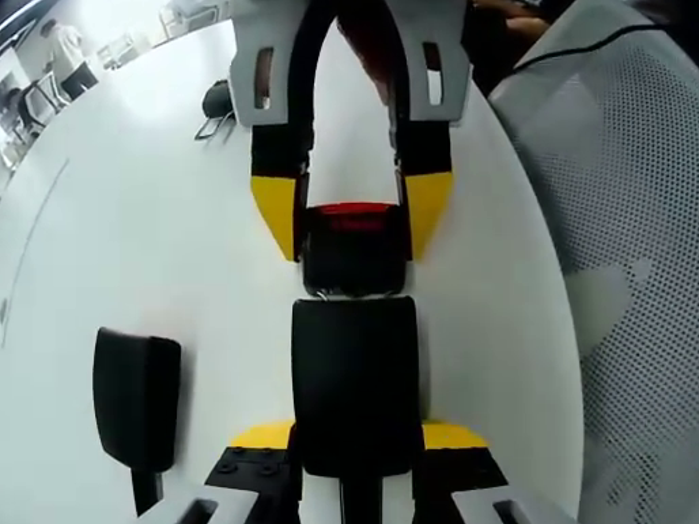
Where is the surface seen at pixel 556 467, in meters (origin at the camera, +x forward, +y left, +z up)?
(0.091, -0.108, -0.104)

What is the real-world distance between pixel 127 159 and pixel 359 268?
24.3cm

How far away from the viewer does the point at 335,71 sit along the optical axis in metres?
0.228

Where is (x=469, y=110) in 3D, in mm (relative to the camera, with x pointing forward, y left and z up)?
(199, -98, 126)

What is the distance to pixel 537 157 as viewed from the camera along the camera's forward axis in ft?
0.602

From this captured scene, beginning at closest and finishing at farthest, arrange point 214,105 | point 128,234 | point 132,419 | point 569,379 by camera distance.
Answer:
point 132,419 → point 569,379 → point 128,234 → point 214,105

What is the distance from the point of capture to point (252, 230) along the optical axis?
15.3 centimetres

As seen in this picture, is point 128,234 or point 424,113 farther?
point 128,234

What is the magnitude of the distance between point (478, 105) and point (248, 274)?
0.733ft

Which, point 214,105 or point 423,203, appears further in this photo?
point 214,105

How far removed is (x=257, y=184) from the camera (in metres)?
0.118

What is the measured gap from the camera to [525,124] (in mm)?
192

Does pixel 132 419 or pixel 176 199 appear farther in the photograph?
pixel 176 199

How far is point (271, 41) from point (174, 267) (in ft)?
0.421

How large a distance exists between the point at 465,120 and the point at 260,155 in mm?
164

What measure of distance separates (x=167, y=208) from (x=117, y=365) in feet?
0.358

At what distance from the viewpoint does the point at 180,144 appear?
0.193 m

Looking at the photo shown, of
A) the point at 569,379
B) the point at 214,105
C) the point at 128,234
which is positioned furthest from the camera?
the point at 214,105

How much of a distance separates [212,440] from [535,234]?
8.21 inches

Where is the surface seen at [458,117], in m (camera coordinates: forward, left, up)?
(0.103, -0.045, 0.061)

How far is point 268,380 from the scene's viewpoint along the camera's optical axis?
0.390 ft

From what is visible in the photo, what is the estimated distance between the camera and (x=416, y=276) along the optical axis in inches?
5.45

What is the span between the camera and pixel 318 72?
22.8 cm
